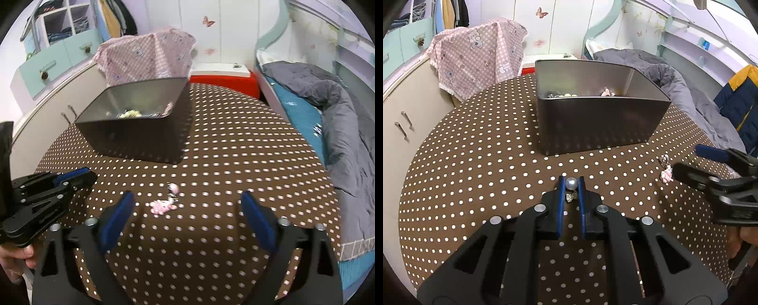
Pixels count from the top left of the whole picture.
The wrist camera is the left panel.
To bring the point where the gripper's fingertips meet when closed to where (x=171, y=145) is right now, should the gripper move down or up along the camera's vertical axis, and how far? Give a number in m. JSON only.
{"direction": "up", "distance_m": 0.044}

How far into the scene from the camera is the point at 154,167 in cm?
17.2

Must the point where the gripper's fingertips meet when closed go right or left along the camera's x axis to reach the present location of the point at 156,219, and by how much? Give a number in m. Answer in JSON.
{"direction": "left", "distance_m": 0.031}

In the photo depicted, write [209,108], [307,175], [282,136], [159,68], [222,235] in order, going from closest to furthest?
[222,235], [307,175], [282,136], [209,108], [159,68]

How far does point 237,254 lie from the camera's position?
99mm

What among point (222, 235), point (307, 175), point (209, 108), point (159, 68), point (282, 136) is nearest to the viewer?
point (222, 235)

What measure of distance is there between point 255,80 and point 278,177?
1.307 metres

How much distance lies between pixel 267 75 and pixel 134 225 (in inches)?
52.90

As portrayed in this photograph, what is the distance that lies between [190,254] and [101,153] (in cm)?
18.0

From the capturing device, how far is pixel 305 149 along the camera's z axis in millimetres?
159

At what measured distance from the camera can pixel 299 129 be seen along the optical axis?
564mm

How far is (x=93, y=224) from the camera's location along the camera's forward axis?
6.3cm

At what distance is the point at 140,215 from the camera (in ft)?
0.437

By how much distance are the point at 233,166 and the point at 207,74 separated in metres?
1.286

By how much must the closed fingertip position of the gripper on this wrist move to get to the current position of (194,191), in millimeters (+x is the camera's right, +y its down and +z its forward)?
(6, 3, 16)

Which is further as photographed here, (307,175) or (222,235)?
(307,175)

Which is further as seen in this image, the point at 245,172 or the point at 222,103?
the point at 222,103

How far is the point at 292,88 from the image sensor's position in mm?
758

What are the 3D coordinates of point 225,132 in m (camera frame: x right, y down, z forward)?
(0.052, -0.028, 0.193)

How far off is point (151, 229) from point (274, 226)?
0.108 meters

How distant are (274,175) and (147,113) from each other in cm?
21.1

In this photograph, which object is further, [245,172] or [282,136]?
[282,136]

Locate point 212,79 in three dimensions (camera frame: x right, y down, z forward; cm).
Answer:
(23.4, -66.6, 117.8)

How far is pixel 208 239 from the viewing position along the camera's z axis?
0.368ft

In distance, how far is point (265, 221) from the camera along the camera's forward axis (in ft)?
0.229

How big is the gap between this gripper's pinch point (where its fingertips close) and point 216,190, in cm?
3.2

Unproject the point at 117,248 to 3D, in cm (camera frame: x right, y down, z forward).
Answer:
(-6.9, 9.6, 11.0)
